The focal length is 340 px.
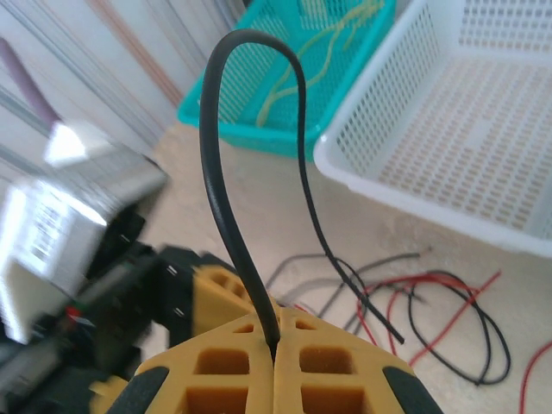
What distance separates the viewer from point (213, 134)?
6.4 centimetres

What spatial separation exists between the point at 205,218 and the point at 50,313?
0.407 m

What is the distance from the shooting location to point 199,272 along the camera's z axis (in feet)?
0.579

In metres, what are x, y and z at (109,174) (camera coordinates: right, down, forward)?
(-0.055, -0.010, 0.113)

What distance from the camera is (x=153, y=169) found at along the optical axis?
12.9cm

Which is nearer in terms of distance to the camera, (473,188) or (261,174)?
(473,188)

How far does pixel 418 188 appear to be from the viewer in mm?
427

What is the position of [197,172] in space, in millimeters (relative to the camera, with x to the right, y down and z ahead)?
(-136, -58, 601)

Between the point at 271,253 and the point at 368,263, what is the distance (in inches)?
5.18

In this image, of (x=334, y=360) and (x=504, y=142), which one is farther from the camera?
(x=504, y=142)

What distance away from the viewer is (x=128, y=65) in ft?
2.165

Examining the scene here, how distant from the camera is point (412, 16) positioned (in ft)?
1.454

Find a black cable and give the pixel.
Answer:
(226, 216)

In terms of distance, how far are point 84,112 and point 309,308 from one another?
0.536 meters

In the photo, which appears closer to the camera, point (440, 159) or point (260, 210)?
point (440, 159)

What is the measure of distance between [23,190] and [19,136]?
576 millimetres

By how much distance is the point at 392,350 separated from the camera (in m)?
0.358

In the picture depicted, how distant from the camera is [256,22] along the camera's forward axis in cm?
60.8
